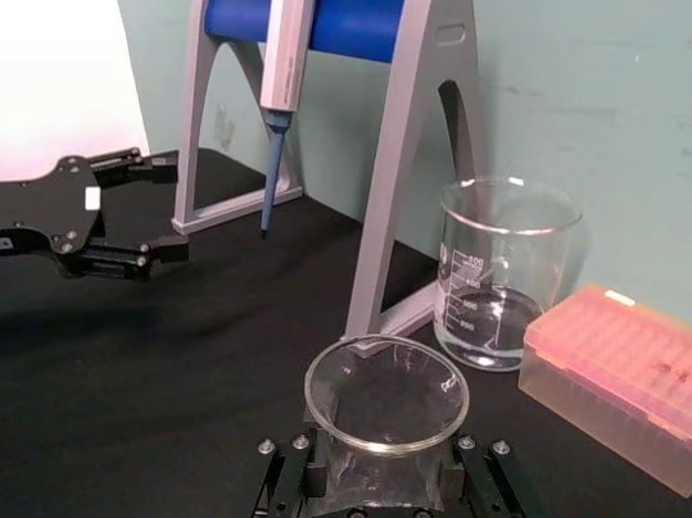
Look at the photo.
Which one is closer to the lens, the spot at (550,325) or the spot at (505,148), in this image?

the spot at (550,325)

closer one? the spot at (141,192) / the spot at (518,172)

the spot at (518,172)

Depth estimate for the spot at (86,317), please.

42.8 cm

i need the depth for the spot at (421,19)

28.9 cm

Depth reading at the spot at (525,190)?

37.2 cm

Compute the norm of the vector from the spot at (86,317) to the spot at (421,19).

35.1 cm

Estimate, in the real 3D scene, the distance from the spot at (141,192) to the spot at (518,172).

47.4 cm

